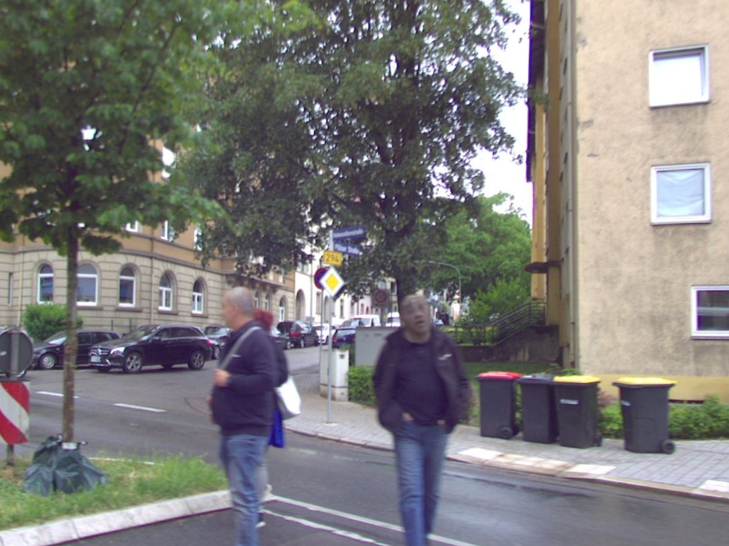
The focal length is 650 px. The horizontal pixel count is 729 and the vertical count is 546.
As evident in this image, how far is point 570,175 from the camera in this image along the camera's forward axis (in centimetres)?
1951

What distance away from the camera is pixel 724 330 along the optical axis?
58.4 feet

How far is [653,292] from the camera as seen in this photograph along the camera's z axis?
16136 mm

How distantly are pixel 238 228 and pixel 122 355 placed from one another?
1674cm

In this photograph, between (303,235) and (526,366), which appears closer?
(303,235)

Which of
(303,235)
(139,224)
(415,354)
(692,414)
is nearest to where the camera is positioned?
(415,354)

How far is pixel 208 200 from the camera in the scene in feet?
17.4

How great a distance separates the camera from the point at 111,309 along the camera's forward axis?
29735 millimetres

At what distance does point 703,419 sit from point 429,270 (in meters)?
6.38

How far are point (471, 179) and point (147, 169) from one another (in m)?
11.4

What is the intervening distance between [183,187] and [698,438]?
9.77m

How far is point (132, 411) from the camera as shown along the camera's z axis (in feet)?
41.6

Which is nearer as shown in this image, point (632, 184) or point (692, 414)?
point (692, 414)

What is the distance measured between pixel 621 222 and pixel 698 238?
1626 mm

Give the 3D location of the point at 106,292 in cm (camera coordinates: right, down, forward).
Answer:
(-1219, 90, 2968)

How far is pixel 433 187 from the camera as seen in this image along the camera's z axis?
18101 millimetres

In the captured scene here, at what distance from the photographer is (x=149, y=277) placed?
3165 cm

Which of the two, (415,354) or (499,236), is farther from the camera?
(499,236)

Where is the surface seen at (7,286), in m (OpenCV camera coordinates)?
(-17.37, 0.60, 30.05)

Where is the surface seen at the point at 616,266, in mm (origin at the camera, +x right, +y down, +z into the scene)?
(5878, -133, 16338)

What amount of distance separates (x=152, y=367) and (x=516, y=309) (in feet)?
51.1

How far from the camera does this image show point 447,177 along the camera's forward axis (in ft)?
52.3

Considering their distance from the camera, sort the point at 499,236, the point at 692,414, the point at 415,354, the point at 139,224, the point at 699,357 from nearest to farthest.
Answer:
1. the point at 415,354
2. the point at 139,224
3. the point at 692,414
4. the point at 699,357
5. the point at 499,236
